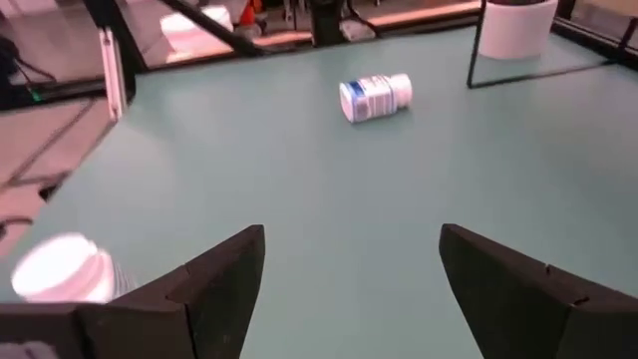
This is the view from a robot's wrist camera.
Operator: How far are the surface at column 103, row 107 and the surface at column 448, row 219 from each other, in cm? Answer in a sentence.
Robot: The surface at column 103, row 107 and the surface at column 448, row 219 sit about 65.6 centimetres from each other.
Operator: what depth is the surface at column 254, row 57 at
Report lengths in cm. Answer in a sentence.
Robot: From the lens, the surface at column 254, row 57 is about 59.6 centimetres away.
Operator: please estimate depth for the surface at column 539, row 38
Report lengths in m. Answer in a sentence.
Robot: The range from the camera to the surface at column 539, row 38 is 0.460 metres.
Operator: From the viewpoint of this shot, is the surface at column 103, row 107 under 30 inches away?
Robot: yes
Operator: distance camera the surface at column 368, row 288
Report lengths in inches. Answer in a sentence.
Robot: Measured from the camera, the surface at column 368, row 288 is 9.4 inches away.
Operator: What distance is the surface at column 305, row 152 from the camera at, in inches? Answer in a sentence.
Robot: The surface at column 305, row 152 appears at a camera distance of 14.7 inches.
